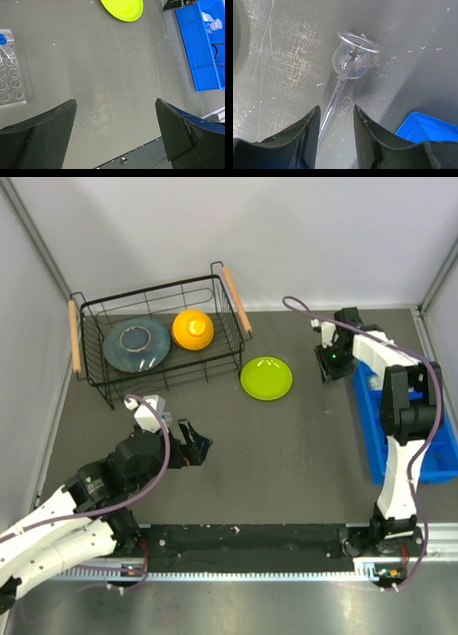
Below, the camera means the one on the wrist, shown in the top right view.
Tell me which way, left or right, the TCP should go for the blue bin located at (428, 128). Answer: Right
